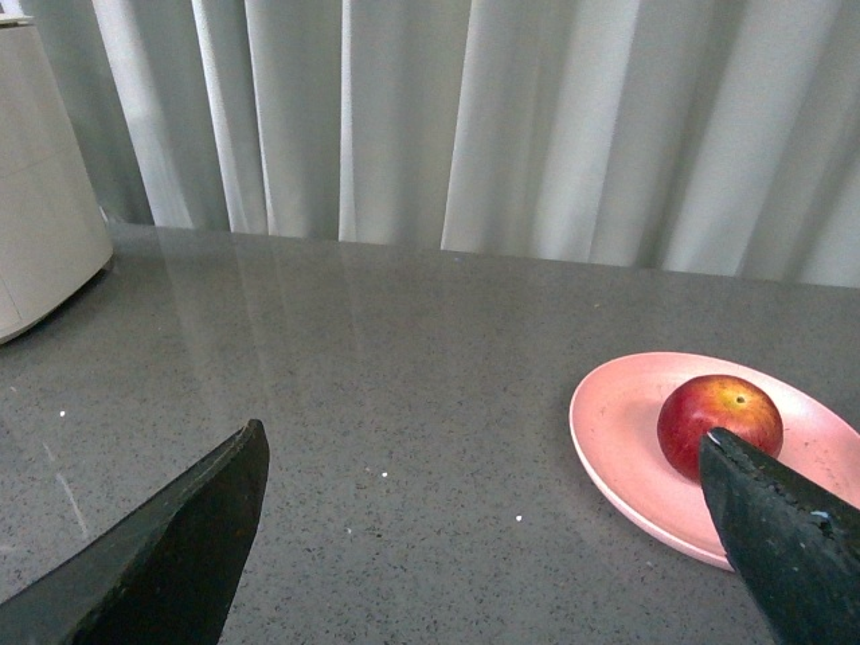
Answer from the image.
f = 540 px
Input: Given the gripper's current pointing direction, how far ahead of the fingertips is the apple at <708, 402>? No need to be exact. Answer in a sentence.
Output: Along the gripper's pointing direction, the apple at <708, 402> lies ahead of the fingertips by 22 centimetres.
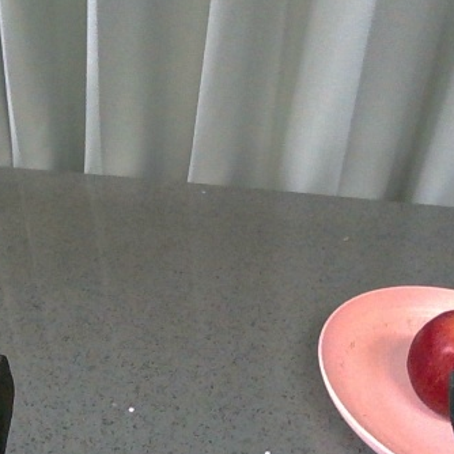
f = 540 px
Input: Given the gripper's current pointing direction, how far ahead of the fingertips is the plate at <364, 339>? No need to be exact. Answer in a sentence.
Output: Along the gripper's pointing direction, the plate at <364, 339> lies ahead of the fingertips by 29 centimetres.
